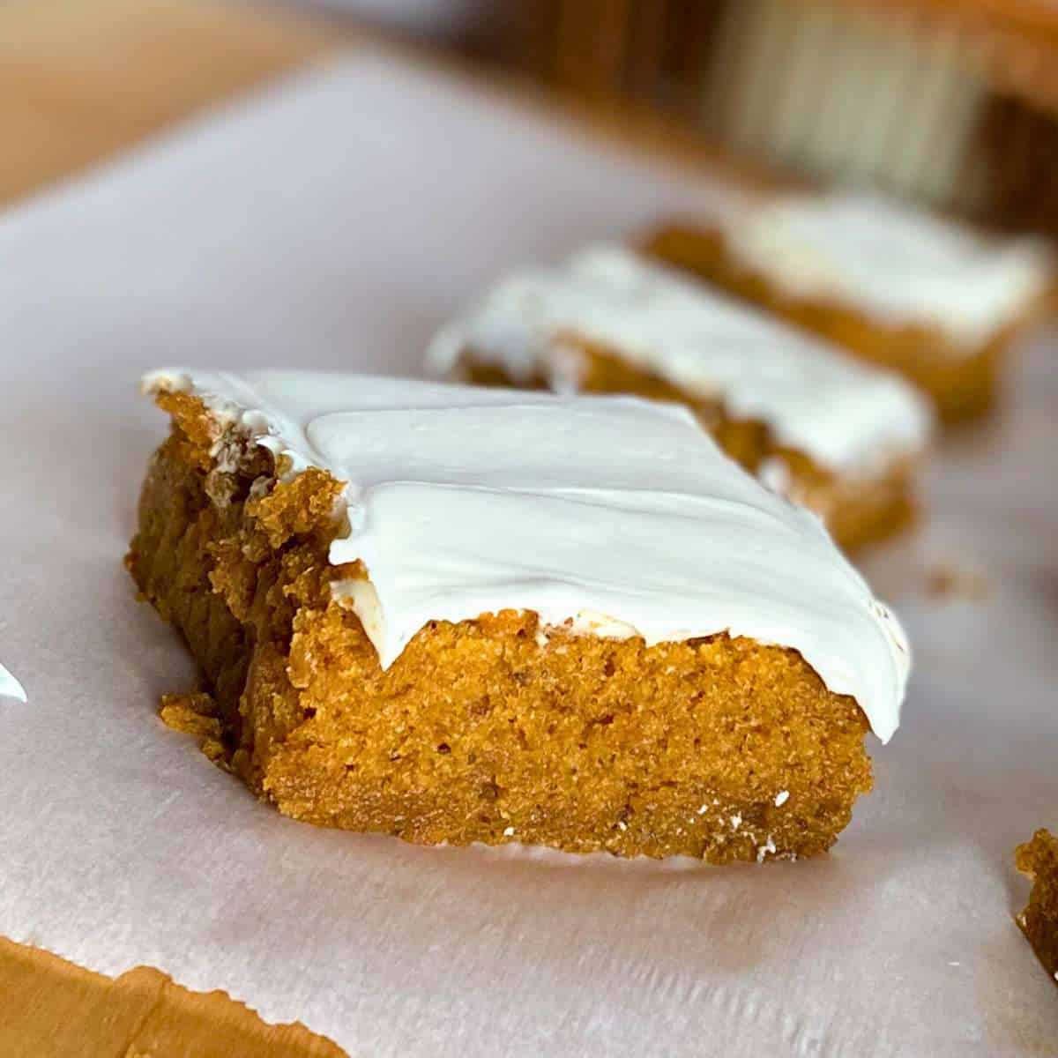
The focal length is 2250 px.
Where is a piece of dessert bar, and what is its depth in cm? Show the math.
Position in the image: (508, 620)
Opposite edges: (143, 514), (894, 726)
Size in the image = √((894 - 143)² + (726 - 514)²) = 780 px
True size ≈ 7.0 cm
Distance = focal length · true size / size in the image = 2250 · 7.0 / 780 = 20.2 cm
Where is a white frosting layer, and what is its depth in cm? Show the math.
Position in the image: (562, 519)
Opposite edges: (144, 382), (900, 630)
Size in the image = √((900 - 144)² + (630 - 382)²) = 796 px
True size ≈ 7.1 cm
Distance = focal length · true size / size in the image = 2250 · 7.1 / 796 = 20.1 cm
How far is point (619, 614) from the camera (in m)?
0.193
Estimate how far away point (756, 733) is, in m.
0.204
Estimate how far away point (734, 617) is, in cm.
19.6
